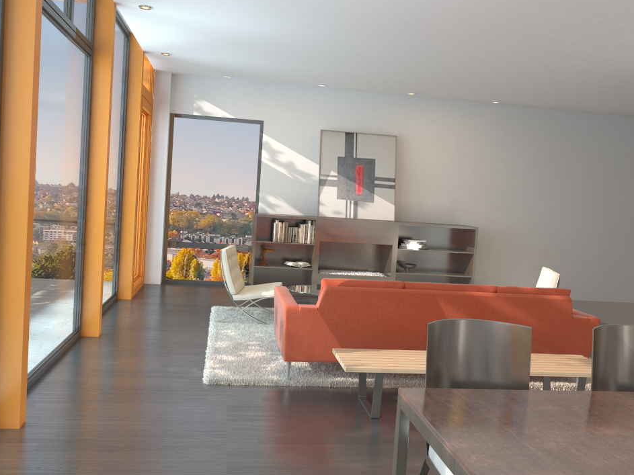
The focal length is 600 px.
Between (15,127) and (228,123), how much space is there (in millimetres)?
5859

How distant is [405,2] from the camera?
16.3 feet

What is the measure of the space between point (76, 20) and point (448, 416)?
4.48 m

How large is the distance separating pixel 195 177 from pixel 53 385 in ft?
17.1

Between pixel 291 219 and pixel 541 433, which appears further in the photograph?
pixel 291 219

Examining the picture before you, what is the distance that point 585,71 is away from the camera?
7.03 m

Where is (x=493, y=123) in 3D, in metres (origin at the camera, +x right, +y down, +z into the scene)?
(2.87, -1.86, 9.67)

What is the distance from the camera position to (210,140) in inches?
358

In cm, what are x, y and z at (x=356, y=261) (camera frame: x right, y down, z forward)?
(59, 35, 882)

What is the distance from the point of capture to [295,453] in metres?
3.43

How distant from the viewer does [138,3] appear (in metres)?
5.48

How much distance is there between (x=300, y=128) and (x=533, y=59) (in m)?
3.73

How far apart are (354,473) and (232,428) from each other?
885 millimetres

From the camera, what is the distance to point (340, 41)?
6.39 metres

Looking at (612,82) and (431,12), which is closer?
(431,12)

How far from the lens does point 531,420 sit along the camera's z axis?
2.19 m

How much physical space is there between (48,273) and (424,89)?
6.10m

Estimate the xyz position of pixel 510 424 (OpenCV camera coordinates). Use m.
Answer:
(0.69, 0.67, 2.13)

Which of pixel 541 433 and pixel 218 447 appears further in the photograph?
pixel 218 447

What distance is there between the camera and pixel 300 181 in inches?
365

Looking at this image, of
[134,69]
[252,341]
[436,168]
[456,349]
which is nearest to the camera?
[456,349]

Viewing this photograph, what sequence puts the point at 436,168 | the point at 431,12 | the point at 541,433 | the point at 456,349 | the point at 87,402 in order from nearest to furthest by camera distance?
the point at 541,433 < the point at 456,349 < the point at 87,402 < the point at 431,12 < the point at 436,168

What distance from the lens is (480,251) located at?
981 centimetres
